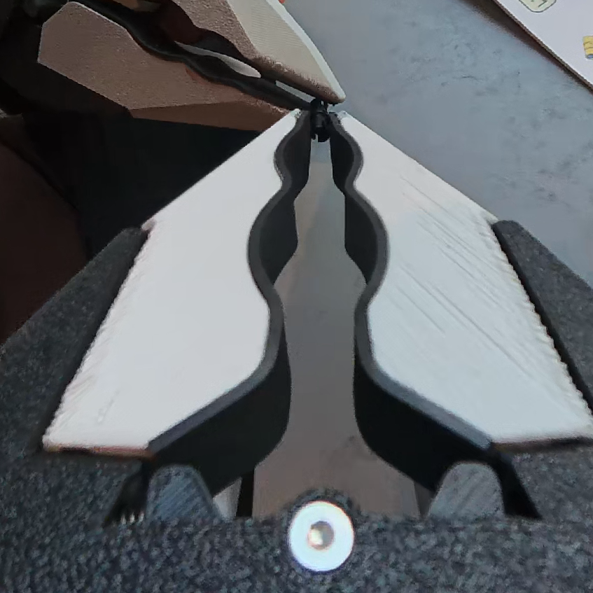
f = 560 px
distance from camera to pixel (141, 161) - 0.350 m
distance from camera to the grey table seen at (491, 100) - 0.179 m
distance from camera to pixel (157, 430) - 0.070 m
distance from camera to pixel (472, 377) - 0.074 m
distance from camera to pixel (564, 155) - 0.167 m
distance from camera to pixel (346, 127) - 0.120 m
